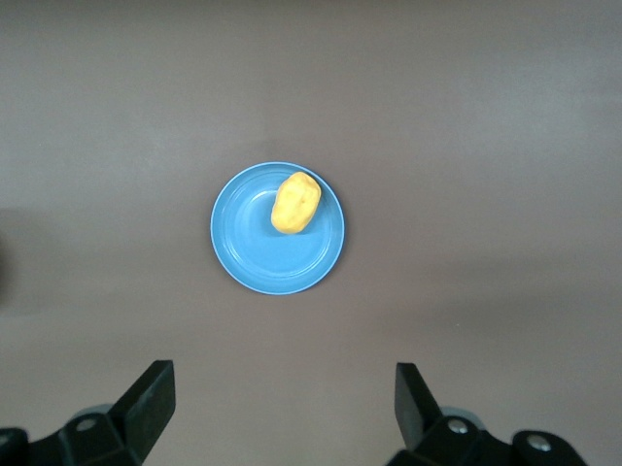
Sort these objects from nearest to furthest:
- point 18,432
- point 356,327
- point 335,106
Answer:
point 18,432
point 335,106
point 356,327

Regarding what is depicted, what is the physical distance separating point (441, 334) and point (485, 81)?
1.277ft

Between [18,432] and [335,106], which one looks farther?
[335,106]

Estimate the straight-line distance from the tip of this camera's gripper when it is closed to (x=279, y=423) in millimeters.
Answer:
527

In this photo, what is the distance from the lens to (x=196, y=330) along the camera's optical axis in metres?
0.608

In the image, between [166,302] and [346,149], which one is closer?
[346,149]

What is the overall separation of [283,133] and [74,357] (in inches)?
19.94

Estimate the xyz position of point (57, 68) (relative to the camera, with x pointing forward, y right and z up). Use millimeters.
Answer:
(565, -388, 252)

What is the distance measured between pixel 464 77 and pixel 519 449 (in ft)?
1.837

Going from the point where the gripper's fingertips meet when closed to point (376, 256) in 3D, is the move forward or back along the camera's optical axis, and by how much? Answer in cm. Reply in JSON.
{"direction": "forward", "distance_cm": 41.9}

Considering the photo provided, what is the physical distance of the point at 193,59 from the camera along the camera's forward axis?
556mm

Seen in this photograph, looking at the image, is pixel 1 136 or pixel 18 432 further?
pixel 1 136

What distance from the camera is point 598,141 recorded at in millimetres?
550

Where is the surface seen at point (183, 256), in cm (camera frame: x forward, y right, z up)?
(59.4, -20.6, -3.5)

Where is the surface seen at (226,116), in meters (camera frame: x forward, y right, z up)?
(0.565, -0.130, 0.177)

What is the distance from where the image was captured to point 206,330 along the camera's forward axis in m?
0.607

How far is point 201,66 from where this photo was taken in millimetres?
557

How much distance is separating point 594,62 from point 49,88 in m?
0.810

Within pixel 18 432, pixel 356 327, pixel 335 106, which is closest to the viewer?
pixel 18 432

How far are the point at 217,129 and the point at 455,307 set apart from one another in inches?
18.06

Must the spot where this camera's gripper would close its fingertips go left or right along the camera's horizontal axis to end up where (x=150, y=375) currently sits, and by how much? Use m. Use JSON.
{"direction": "left", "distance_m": 0.048}

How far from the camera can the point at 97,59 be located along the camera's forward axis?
56.1 centimetres

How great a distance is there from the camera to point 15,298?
612mm

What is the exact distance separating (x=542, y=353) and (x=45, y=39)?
908 mm

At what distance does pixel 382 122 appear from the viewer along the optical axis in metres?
0.558

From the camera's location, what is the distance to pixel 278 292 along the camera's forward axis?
57.5cm

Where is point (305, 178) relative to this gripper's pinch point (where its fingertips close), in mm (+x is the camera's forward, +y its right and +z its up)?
(372, 0, 140)
